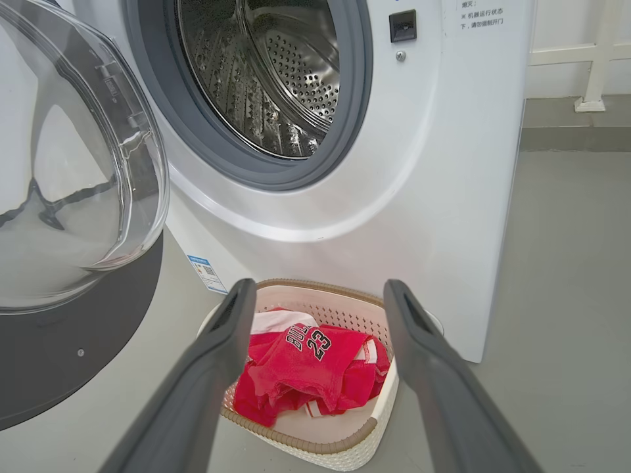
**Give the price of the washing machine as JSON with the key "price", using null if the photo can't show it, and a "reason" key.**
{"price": null, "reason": "The photo doesn't show what the washing machine costs."}

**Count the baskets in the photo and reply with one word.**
One

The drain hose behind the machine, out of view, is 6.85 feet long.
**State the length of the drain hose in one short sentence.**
The drain hose is 6.85 feet long.

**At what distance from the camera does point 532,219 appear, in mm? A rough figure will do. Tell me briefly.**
Roughly 775 millimetres from the viewpoint.

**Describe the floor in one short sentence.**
The floor is smooth and grey.

